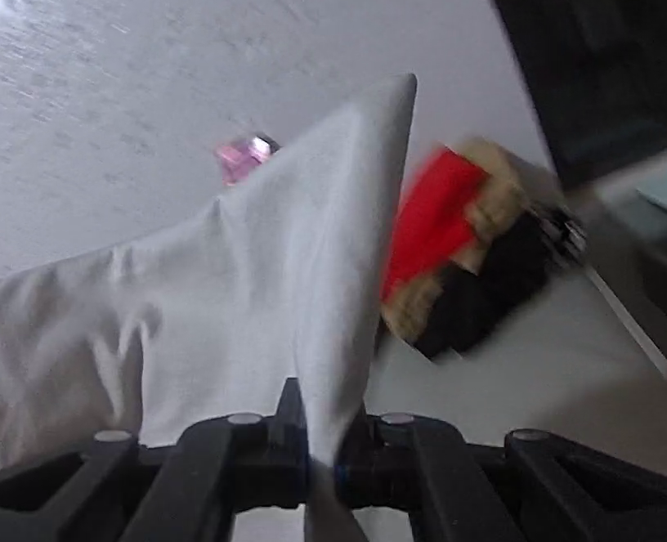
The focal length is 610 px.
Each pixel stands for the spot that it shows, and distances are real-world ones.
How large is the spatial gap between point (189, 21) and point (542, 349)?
2.209 feet

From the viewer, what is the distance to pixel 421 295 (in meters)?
0.683

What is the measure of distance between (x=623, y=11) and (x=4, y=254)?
1.176 m

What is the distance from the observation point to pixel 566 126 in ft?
3.137

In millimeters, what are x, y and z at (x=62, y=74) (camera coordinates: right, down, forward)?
(-434, -312, 868)

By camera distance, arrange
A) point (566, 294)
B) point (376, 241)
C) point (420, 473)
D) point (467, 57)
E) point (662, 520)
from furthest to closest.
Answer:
point (467, 57) > point (566, 294) > point (376, 241) > point (420, 473) > point (662, 520)

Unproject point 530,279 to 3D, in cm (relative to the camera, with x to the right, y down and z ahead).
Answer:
(21.3, 1.1, 63.5)

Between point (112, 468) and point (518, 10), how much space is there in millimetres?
991

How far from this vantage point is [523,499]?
8.5cm

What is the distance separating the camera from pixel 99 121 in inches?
34.93

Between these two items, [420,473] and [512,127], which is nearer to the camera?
[420,473]

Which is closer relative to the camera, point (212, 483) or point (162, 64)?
point (212, 483)

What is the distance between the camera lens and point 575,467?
0.278ft

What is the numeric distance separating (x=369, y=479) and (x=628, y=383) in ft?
1.441

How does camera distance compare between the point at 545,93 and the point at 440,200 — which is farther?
the point at 545,93

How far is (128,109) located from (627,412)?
796 mm

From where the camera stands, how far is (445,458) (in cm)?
8.9

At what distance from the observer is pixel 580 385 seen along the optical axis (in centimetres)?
48.4

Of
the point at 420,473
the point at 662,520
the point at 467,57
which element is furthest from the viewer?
the point at 467,57

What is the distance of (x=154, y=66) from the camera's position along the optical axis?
0.860 metres

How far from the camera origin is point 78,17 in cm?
84.2

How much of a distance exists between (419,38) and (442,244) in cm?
34.9

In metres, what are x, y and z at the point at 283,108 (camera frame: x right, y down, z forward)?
(-0.074, -0.239, 0.869)
